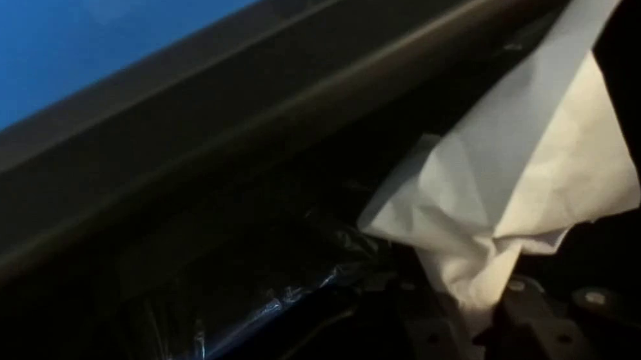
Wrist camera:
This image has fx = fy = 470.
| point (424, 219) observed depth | 120 mm. |
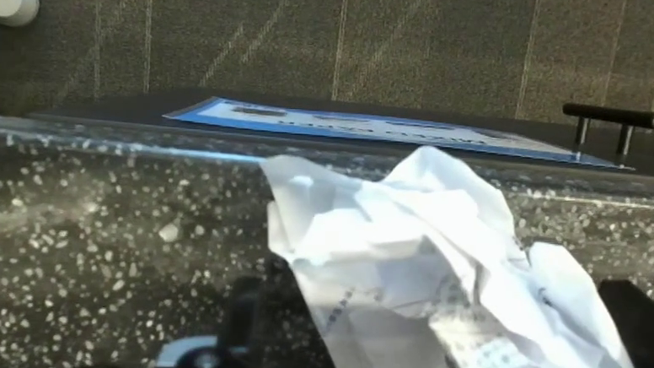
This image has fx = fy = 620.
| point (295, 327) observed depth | 186 mm. |
